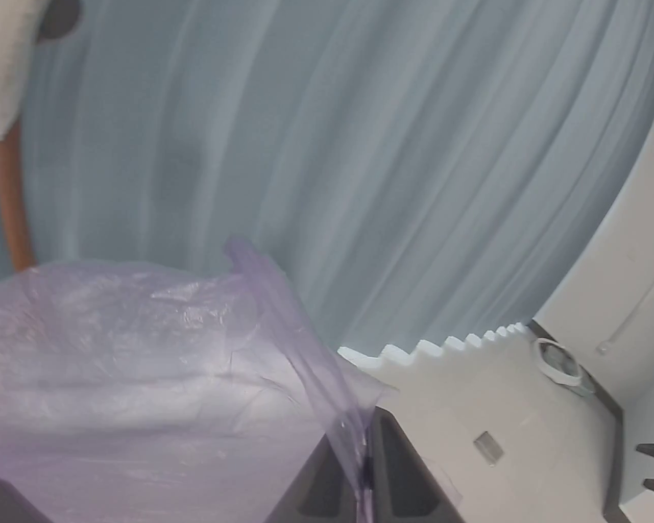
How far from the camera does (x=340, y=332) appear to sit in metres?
0.72

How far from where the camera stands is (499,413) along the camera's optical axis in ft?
2.77

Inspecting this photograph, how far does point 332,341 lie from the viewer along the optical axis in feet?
2.47

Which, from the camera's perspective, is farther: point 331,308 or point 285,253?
point 331,308

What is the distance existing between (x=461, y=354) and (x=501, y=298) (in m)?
0.33

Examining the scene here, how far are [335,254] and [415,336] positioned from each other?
549 millimetres

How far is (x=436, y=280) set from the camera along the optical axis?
0.76 metres

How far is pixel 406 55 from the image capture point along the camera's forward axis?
1.105ft

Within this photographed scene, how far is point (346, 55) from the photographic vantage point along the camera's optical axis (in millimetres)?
348

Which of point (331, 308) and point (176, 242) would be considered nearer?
point (176, 242)

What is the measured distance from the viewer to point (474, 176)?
21.99 inches

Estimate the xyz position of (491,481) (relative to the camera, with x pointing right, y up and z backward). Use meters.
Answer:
(0.496, -0.686, -0.563)

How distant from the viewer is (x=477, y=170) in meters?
0.55

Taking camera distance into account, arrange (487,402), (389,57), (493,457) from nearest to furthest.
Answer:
(389,57), (493,457), (487,402)

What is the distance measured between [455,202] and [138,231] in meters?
0.65

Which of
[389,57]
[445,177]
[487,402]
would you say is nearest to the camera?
[389,57]

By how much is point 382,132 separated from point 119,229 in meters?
0.42

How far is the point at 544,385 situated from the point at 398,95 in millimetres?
1652

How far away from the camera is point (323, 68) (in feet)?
1.16

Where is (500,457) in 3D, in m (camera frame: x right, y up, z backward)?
(0.583, -0.677, -0.650)

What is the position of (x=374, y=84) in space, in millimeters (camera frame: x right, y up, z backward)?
(67, 273, -360)

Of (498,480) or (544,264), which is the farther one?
(544,264)

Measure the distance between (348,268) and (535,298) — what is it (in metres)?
1.48
